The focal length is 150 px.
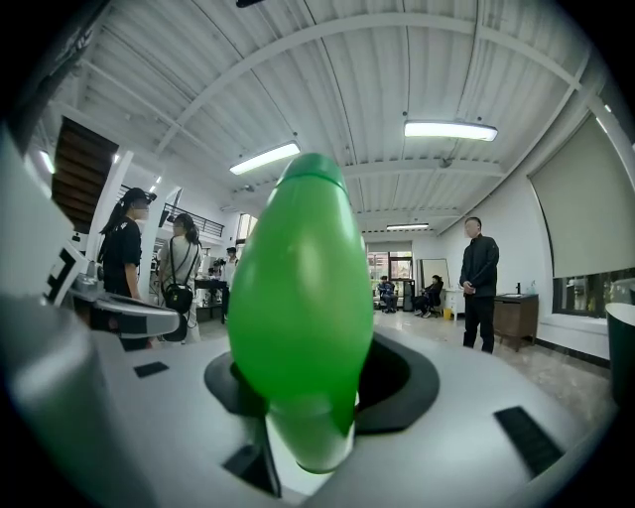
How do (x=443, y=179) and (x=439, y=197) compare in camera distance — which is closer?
(x=443, y=179)

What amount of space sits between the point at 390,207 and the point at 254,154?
11.277ft

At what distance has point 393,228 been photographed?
13.251 ft

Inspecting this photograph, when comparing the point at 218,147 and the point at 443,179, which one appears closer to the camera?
the point at 218,147

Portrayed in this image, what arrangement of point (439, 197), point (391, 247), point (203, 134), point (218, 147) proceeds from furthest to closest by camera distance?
1. point (391, 247)
2. point (439, 197)
3. point (218, 147)
4. point (203, 134)

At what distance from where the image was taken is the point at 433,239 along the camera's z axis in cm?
442.9

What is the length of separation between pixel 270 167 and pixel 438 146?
2.828 metres

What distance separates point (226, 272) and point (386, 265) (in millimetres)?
4720

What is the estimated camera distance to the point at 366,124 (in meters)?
1.537

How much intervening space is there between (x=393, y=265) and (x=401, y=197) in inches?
93.81

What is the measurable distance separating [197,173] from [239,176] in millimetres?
973

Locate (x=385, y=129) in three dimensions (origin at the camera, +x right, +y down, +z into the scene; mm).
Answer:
(896, -1639, 1556)

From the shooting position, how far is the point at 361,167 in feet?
7.455

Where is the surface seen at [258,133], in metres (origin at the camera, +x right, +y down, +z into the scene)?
(-0.855, -1.713, 1.730)

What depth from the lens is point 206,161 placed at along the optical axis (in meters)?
2.187

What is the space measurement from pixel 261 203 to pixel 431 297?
5568 mm

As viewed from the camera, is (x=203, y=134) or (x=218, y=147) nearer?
(x=203, y=134)

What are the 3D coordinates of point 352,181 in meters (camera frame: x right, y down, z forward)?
(0.699, -1.445, 2.809)

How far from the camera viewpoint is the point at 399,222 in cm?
427.6

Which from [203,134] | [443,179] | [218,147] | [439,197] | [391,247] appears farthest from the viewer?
[391,247]

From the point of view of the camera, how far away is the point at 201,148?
1742 millimetres

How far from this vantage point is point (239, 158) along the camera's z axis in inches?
86.48

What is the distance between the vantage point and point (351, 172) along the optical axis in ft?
7.656
